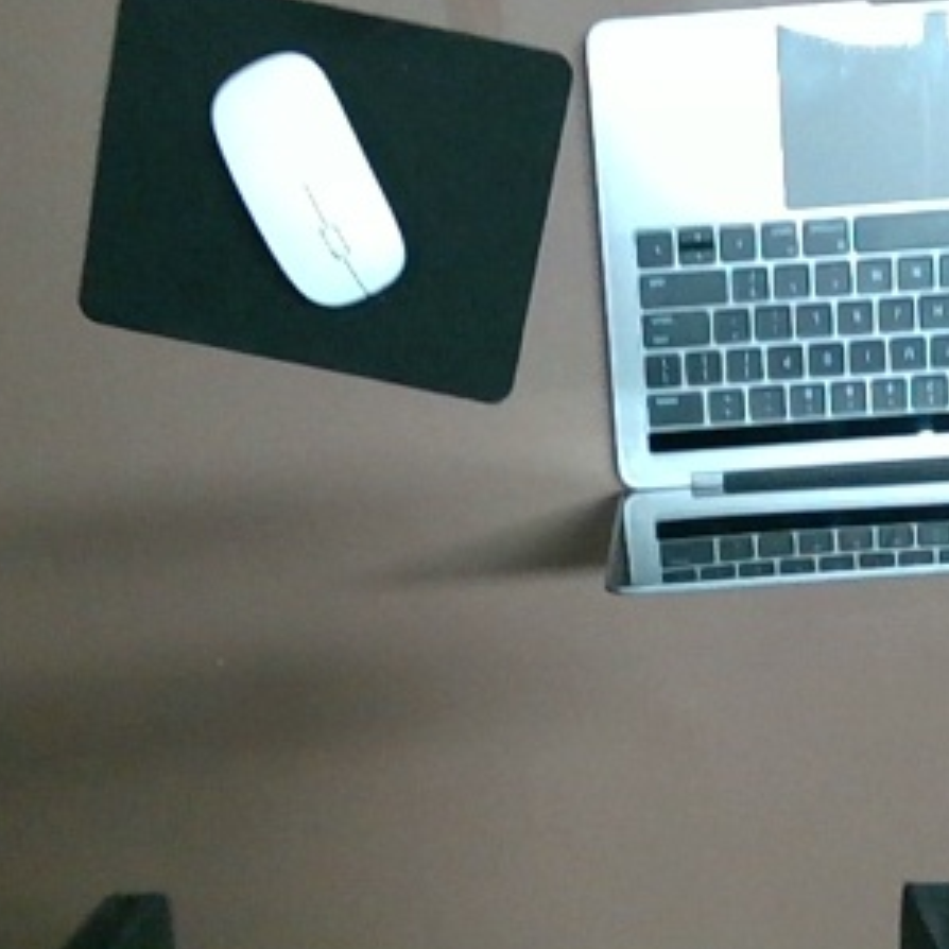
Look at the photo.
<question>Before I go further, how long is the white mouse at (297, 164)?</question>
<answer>~113 mm</answer>
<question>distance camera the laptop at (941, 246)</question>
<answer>~559 mm</answer>
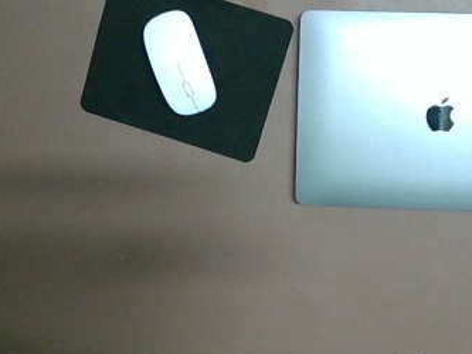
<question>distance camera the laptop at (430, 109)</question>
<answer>~587 mm</answer>
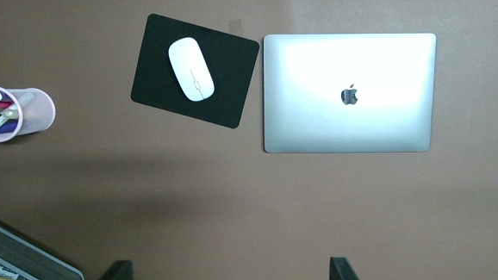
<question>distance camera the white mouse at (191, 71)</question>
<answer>~580 mm</answer>
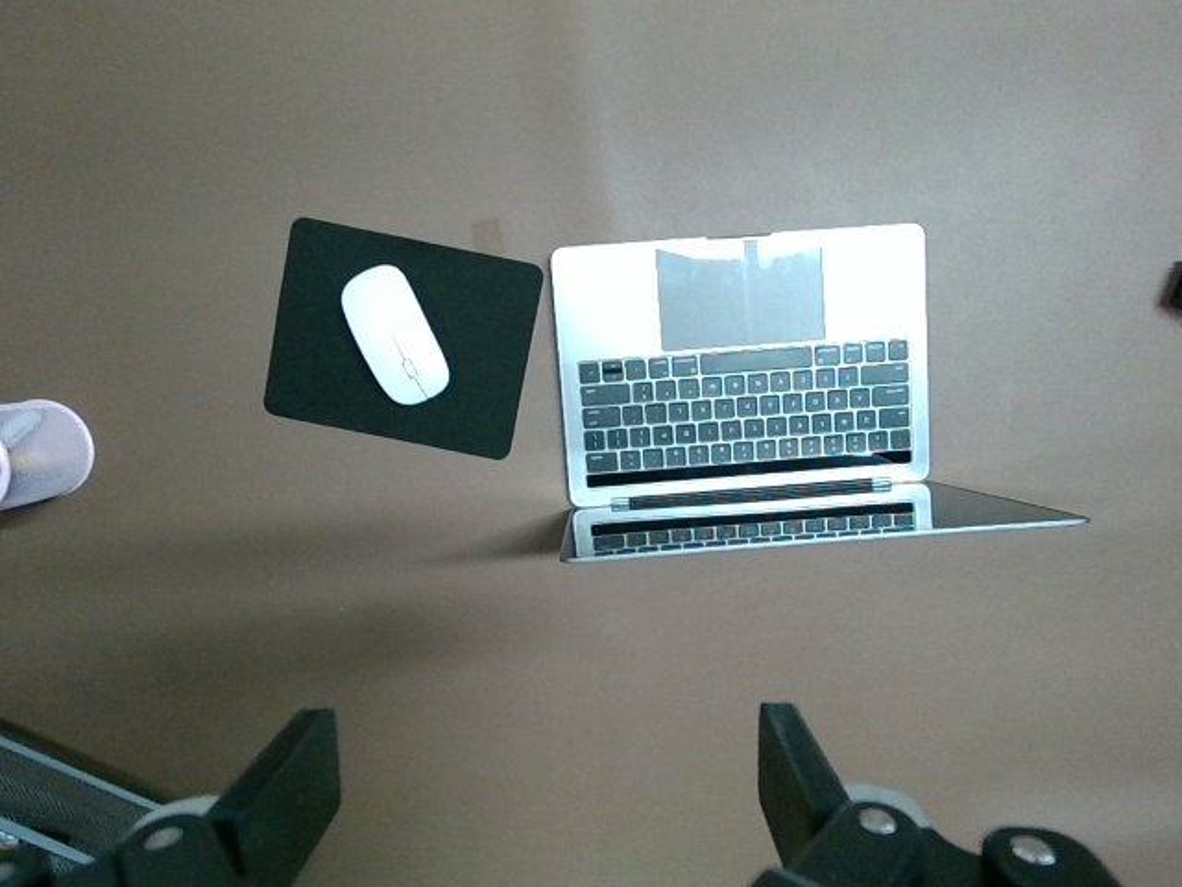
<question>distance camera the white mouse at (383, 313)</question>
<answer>~557 mm</answer>
